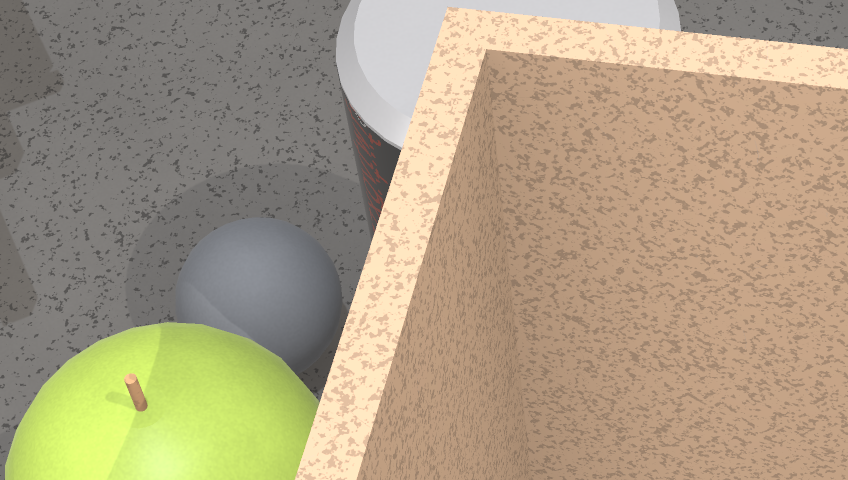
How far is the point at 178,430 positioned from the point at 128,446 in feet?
0.034

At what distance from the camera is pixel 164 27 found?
537mm

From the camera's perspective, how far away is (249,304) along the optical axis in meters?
0.429

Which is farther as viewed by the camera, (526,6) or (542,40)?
(526,6)

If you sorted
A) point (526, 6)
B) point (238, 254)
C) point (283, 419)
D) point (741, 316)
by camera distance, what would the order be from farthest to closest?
point (238, 254) > point (283, 419) > point (526, 6) > point (741, 316)

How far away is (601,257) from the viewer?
1.052 feet

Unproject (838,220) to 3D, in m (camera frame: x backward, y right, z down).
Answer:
(-0.298, 0.066, -0.003)

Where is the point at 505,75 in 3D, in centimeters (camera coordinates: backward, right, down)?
(-28.9, 1.3, -2.5)

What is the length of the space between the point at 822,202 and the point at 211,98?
0.839 ft

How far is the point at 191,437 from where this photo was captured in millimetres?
373

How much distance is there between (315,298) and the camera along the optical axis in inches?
17.12

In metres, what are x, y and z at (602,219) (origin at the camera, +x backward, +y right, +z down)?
(-0.312, 0.030, -0.003)

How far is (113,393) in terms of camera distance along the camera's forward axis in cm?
38.0

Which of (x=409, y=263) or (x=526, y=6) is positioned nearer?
(x=409, y=263)

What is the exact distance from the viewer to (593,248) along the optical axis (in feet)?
1.047

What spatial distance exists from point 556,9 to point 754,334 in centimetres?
7.4

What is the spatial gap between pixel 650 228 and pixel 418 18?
73 millimetres

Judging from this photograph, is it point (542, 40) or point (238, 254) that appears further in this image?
point (238, 254)

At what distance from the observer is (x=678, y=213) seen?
30.6 cm

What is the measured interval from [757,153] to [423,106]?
53 mm

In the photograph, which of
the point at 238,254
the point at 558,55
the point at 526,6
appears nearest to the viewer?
the point at 558,55

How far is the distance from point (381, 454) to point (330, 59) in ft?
0.922

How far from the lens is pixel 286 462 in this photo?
1.247 ft
